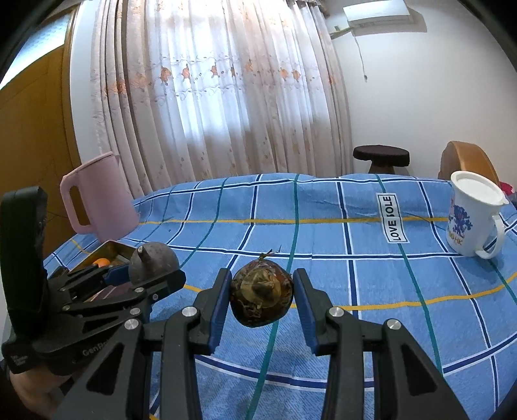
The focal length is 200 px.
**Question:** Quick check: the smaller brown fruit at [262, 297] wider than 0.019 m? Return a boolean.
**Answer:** True

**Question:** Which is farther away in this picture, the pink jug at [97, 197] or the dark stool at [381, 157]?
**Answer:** The dark stool is deeper.

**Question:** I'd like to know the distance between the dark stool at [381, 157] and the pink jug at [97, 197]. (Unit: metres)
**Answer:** I'd say 1.979 m.

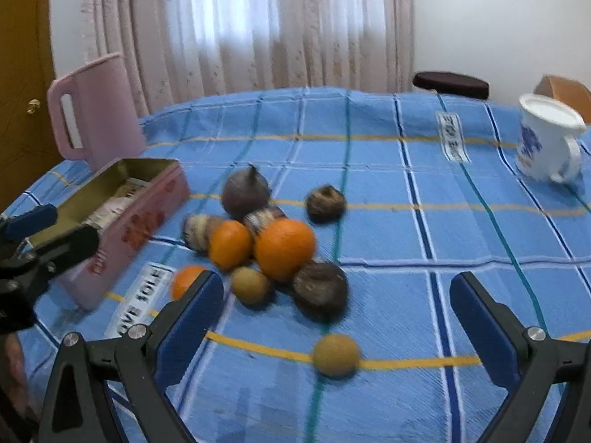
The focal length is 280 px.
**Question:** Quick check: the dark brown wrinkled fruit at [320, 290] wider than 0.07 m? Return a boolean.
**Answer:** False

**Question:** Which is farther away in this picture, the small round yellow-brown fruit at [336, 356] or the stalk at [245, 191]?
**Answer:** The stalk is deeper.

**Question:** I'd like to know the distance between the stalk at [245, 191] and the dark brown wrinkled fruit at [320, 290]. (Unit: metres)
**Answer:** I'd say 0.121 m.

